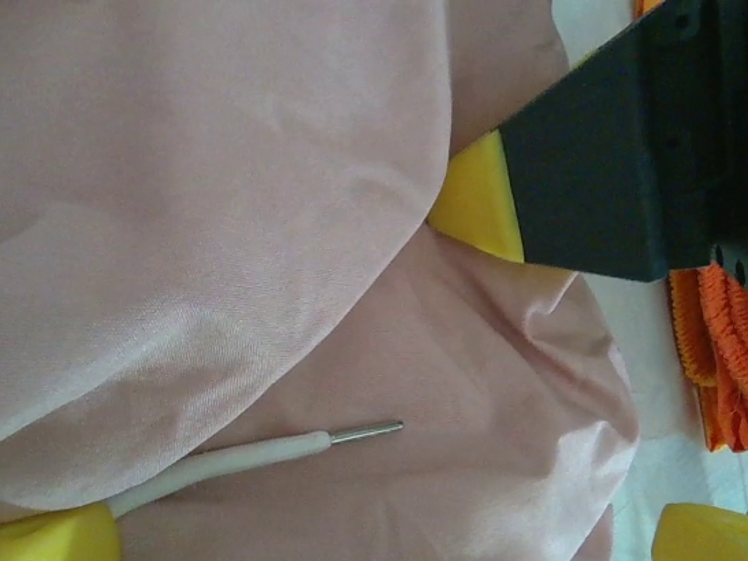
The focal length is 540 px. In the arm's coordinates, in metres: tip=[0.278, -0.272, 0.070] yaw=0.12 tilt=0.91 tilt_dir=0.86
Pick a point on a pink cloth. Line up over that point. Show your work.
Pink cloth: pixel (159, 192)
Going straight down, the gripper lands at: (312, 514)
Error right in the picture: about -0.037 m
Error up in the picture: about 0.056 m
Picture right, in the arm's axes = (cos(yaw), sin(yaw)) = (cos(0.12), sin(0.12)) = (0.993, 0.120)
Picture up, in the arm's axes = (-sin(yaw), cos(yaw)) = (-0.120, 0.993)
Move = error right * picture right + error up * picture up = -0.037 * (0.993, 0.120) + 0.056 * (-0.120, 0.993) = (-0.043, 0.051) m
Goal = tip + move = (0.278, -0.272) + (-0.043, 0.051) = (0.235, -0.221) m
Distance to move = sqrt((-0.043)^2 + 0.051^2) = 0.067 m
Lined up already (within 0.02 m)? 0.067 >= 0.02, so no
